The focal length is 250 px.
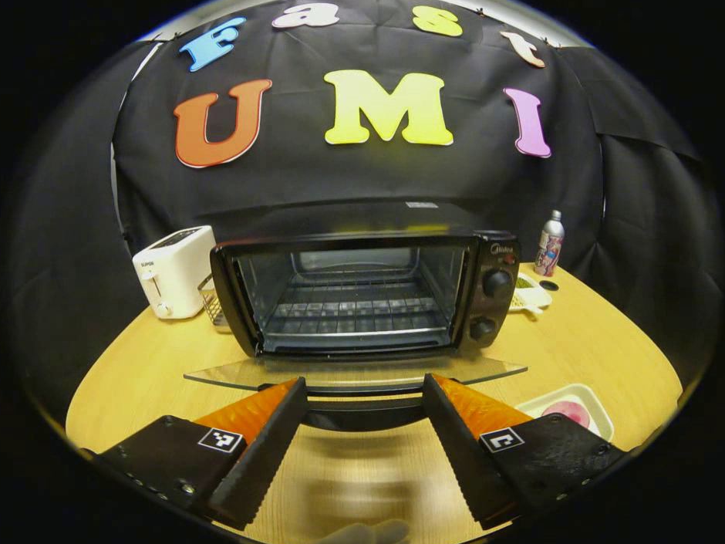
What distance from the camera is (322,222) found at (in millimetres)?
264

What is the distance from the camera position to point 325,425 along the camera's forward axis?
12.6 cm

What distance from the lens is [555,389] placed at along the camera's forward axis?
205 millimetres

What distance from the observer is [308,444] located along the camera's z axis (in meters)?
0.183

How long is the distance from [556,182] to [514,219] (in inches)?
9.43

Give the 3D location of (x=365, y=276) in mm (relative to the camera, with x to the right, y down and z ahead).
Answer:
(6, 9, 442)

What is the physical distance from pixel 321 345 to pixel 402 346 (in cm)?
9.8

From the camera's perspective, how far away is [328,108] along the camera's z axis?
472mm

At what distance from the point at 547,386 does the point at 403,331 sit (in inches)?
8.48

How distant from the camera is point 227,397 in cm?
23.2

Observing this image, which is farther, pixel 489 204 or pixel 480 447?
pixel 489 204

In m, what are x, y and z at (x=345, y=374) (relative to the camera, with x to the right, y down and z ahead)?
(-0.022, 0.141, 0.275)

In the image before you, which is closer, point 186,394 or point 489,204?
point 186,394

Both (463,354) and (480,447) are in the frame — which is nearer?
(480,447)

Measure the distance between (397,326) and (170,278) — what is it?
387 mm

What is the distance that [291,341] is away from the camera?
285mm

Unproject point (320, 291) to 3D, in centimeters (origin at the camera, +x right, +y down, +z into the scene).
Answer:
(-6.9, 3.6, 39.9)

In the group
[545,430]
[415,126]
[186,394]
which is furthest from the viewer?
[415,126]

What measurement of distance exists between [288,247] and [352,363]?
0.596 ft

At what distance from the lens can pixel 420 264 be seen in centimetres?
42.3

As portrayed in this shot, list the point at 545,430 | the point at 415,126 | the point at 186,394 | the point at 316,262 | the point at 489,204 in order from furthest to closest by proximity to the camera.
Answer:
the point at 489,204
the point at 415,126
the point at 316,262
the point at 186,394
the point at 545,430

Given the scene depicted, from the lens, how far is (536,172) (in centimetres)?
54.7

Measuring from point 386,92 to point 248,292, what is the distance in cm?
60.8
